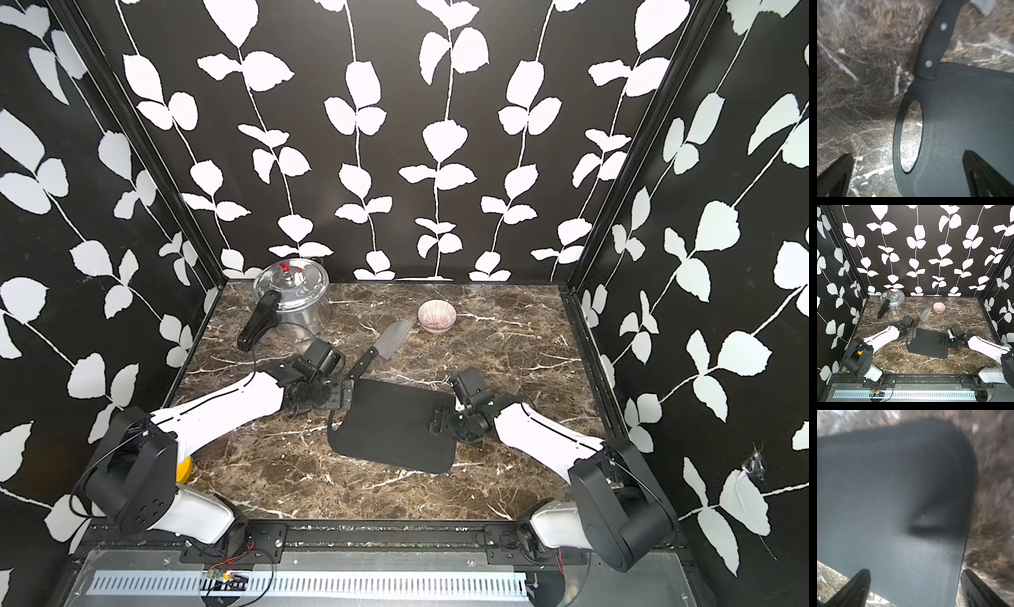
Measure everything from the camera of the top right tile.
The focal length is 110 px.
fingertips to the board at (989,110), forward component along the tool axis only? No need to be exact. around 8 centimeters
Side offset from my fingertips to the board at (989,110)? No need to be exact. right by 13 centimeters
